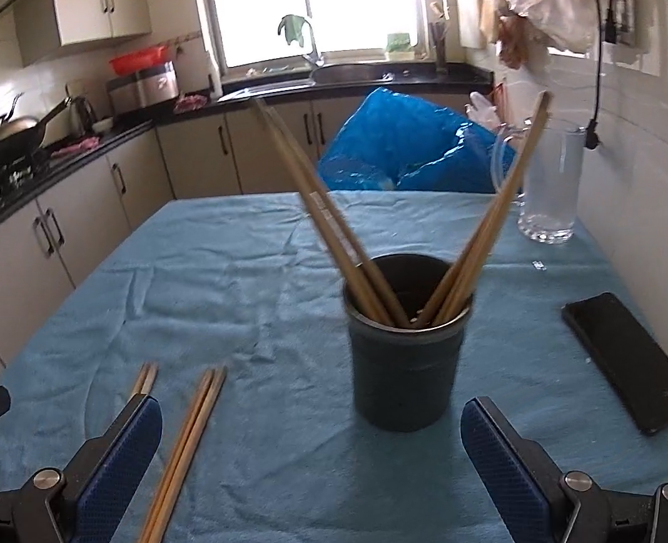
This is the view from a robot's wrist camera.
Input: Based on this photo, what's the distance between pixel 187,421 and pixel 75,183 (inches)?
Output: Approximately 47.0 inches
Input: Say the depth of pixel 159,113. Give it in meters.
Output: Approximately 1.539 meters
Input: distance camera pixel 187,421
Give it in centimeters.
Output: Approximately 26.7 centimeters
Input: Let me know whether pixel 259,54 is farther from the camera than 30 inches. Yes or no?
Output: Yes
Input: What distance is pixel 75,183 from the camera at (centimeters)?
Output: Approximately 107.6 centimeters
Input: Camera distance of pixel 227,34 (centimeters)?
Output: Approximately 184.1 centimeters
